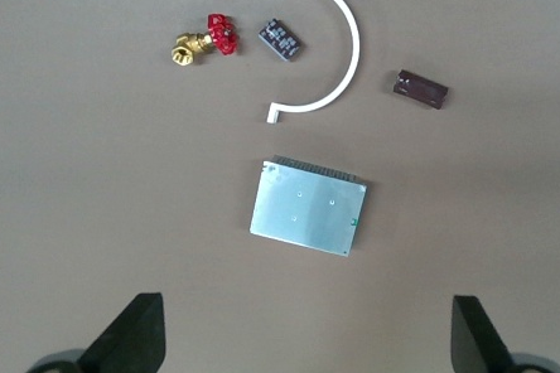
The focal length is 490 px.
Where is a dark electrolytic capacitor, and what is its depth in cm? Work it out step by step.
Position in the image: (281, 39)
Edges: (266, 25), (295, 54)
Size in the image = sqrt((295 - 266)^2 + (54 - 25)^2) = 41 px
True size: about 4.9 cm
Depth = focal length * true size / size in the image = 490 * 4.9 / 41 = 58.6 cm
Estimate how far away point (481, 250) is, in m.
0.65
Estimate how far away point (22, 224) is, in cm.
67.7
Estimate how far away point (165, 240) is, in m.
0.67
